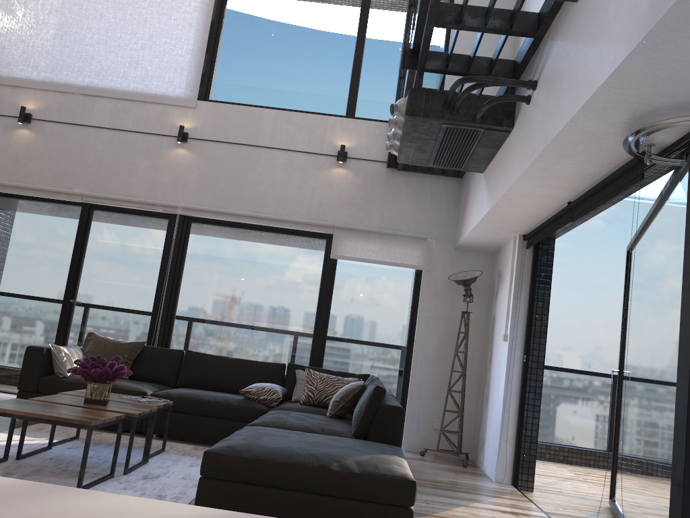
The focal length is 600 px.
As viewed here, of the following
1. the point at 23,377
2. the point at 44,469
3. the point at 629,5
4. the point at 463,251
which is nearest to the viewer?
the point at 629,5

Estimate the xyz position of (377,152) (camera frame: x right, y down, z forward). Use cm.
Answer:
(34, -121, 626)

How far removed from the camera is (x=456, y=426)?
585 cm

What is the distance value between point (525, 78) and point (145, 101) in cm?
425

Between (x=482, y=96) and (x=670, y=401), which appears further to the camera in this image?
(x=482, y=96)

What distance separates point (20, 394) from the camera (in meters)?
4.79

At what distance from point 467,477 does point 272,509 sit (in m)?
2.63

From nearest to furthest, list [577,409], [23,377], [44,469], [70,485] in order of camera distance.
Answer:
[70,485] → [44,469] → [23,377] → [577,409]

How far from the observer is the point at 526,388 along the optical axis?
4.91 metres

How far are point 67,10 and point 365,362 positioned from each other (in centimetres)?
502

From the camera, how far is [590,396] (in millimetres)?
6935

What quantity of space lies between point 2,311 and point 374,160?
4.17m

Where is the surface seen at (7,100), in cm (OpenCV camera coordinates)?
(-365, -181, 645)

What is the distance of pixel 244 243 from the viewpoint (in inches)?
246

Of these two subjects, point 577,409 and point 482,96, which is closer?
point 482,96

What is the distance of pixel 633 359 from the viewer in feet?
13.6

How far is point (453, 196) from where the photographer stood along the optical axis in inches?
243

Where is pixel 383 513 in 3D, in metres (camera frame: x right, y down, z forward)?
(0.17, 1.10, 2.69)

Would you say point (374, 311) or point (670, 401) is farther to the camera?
point (374, 311)

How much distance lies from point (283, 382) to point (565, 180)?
3121mm

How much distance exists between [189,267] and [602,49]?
15.5 ft

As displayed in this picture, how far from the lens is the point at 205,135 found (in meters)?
6.34

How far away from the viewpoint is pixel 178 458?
409 centimetres
